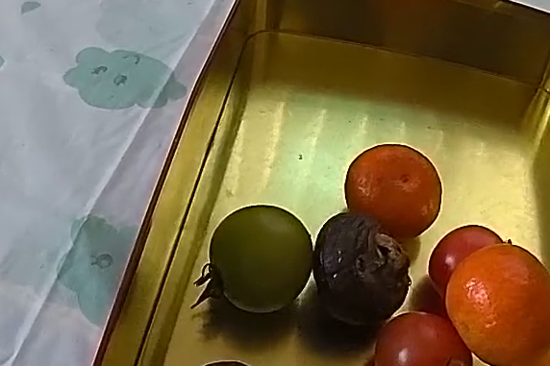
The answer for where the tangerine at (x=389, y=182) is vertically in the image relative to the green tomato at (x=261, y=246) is up.
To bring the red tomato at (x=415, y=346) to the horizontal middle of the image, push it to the left.
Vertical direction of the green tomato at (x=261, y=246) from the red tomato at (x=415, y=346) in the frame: up
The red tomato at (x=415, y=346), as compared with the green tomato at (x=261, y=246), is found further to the right in the image.
